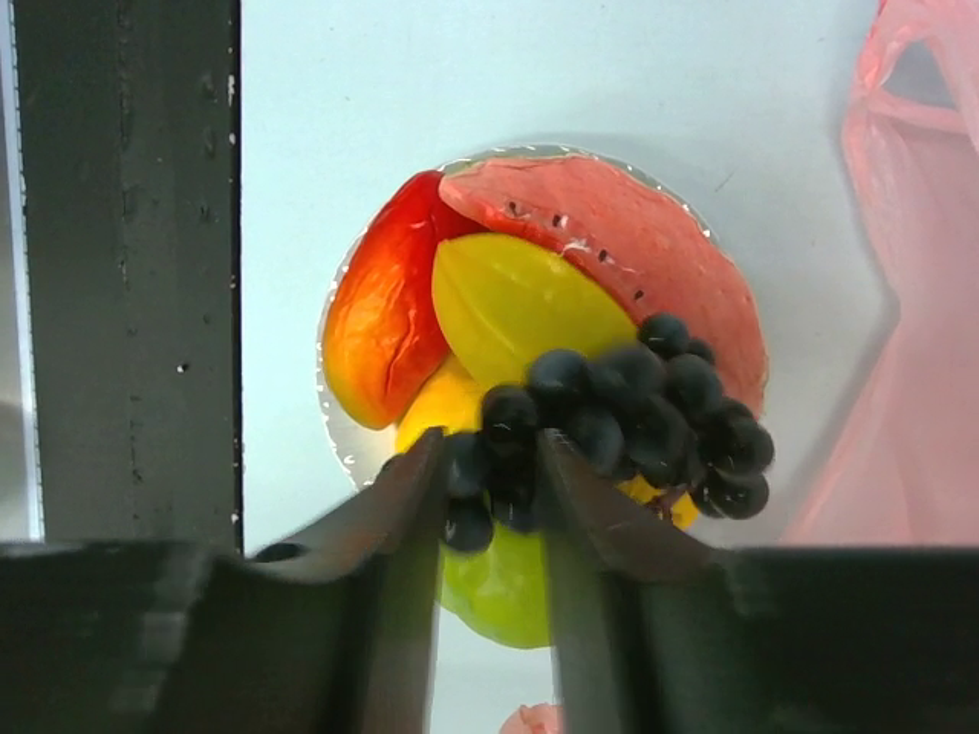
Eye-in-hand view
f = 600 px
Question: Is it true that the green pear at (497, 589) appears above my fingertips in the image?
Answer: no

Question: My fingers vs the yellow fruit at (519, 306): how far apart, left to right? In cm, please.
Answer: 0.9 centimeters to the right

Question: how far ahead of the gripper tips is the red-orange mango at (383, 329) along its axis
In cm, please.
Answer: 8.6 centimeters

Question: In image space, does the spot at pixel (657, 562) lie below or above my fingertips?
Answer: below

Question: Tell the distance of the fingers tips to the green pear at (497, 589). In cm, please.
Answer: 6.5 centimeters

